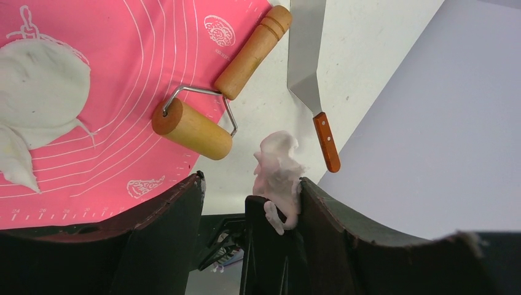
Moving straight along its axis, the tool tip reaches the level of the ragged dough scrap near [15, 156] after 3.6 centimetres.
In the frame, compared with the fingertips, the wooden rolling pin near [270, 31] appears higher.
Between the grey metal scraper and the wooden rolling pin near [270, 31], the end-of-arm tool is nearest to the wooden rolling pin.
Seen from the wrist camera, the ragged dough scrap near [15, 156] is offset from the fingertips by 17.5 centimetres to the left.
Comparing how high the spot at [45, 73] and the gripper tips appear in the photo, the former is higher.
